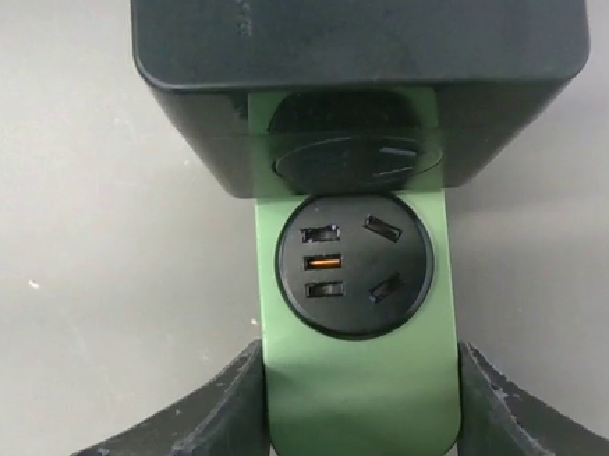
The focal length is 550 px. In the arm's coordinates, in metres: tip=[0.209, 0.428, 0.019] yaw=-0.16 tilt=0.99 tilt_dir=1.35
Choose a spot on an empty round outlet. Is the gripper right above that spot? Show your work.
Empty round outlet: pixel (354, 268)
Where the gripper would land: (368, 357)
Offset right in the image ≈ -0.005 m
Offset up in the image ≈ 0.020 m
Image right, in the arm's axes = (cos(yaw), sin(yaw)) = (cos(-0.16), sin(-0.16)) = (0.987, -0.159)
Image up, in the arm's axes = (-sin(yaw), cos(yaw)) = (0.159, 0.987)
Move = offset right × image right + offset up × image up = -0.005 × (0.987, -0.159) + 0.020 × (0.159, 0.987) = (-0.002, 0.021) m
Target = tip + move = (0.209, 0.428) + (-0.002, 0.021) = (0.207, 0.449) m
Length of the move = √((-0.002)² + 0.021²) = 0.021 m
Lined up (within 0.02 m)? 0.021 ≥ 0.02, so no
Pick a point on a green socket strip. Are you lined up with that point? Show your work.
Green socket strip: pixel (361, 426)
Where the gripper would land: (368, 357)
Offset right in the image ≈ -0.003 m
Offset up in the image ≈ -0.016 m
Image right, in the arm's axes = (cos(yaw), sin(yaw)) = (cos(-0.16), sin(-0.16)) = (0.987, -0.159)
Image up, in the arm's axes = (-sin(yaw), cos(yaw)) = (0.159, 0.987)
Move = offset right × image right + offset up × image up = -0.003 × (0.987, -0.159) + (-0.016) × (0.159, 0.987) = (-0.006, -0.015) m
Target = tip + move = (0.209, 0.428) + (-0.006, -0.015) = (0.203, 0.413) m
Length of the move = √((-0.006)² + (-0.015)²) = 0.016 m
Lined up (within 0.02 m)? 0.016 < 0.02, so yes
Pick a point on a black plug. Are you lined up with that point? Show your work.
Black plug: pixel (354, 14)
Where the gripper would land: (368, 357)
Offset right in the image ≈ -0.010 m
Offset up in the image ≈ 0.043 m
Image right, in the arm's axes = (cos(yaw), sin(yaw)) = (cos(-0.16), sin(-0.16)) = (0.987, -0.159)
Image up, in the arm's axes = (-sin(yaw), cos(yaw)) = (0.159, 0.987)
Move = offset right × image right + offset up × image up = -0.010 × (0.987, -0.159) + 0.043 × (0.159, 0.987) = (-0.003, 0.044) m
Target = tip + move = (0.209, 0.428) + (-0.003, 0.044) = (0.206, 0.472) m
Length of the move = √((-0.003)² + 0.044²) = 0.044 m
Lined up (within 0.02 m)? 0.044 ≥ 0.02, so no
